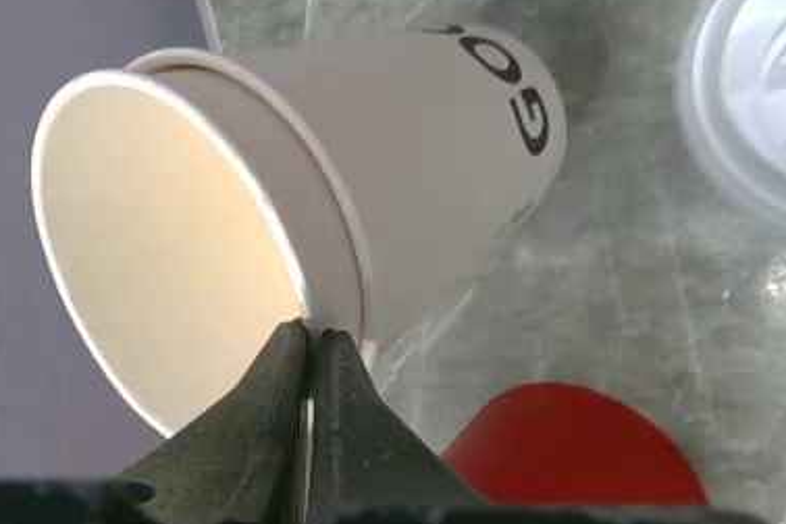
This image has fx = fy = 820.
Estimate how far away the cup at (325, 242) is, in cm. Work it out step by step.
Real size ≈ 6.3 cm
Edge pixels: (258, 50), (368, 362)
Size in pixels = √((368 - 258)² + (362 - 50)²) = 331 px
Distance from the camera = focal length · real size / size in pixels = 820 · 6.3 / 331 = 15.6 cm
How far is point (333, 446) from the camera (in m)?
0.09
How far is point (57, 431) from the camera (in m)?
0.34
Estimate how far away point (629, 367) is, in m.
0.30
